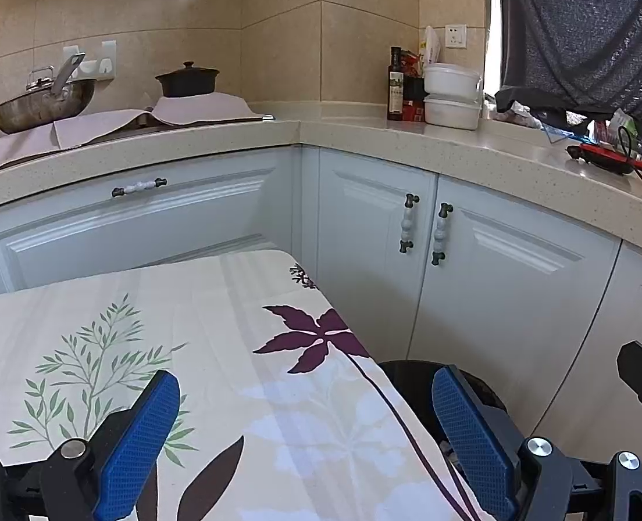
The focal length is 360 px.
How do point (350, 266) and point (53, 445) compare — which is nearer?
point (53, 445)

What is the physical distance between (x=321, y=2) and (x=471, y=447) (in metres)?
1.061

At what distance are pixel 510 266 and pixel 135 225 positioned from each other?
0.721 meters

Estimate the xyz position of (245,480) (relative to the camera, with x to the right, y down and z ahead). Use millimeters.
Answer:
(-51, 150, 207)

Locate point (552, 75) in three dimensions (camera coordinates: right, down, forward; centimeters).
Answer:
(70.4, -56.7, 80.4)

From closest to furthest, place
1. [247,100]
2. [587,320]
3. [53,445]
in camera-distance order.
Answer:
[53,445], [587,320], [247,100]

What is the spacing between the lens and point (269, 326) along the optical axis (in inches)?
14.59

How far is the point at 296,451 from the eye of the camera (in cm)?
23.3

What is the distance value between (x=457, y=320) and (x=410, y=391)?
171 millimetres

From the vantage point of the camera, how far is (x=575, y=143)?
0.763 m

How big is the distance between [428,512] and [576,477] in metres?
0.170

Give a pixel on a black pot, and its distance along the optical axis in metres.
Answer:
[187,82], 0.859 metres

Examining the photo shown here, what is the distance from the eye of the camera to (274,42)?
1018 millimetres

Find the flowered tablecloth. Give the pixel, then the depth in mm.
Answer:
(97, 355), 308 mm

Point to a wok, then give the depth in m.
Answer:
[39,105], 0.572 m

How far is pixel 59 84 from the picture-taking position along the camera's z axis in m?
0.537

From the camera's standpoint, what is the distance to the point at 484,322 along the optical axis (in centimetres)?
59.7

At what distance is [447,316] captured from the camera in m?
0.664

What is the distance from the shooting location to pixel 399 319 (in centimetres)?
77.3

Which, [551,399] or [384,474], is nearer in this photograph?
[384,474]
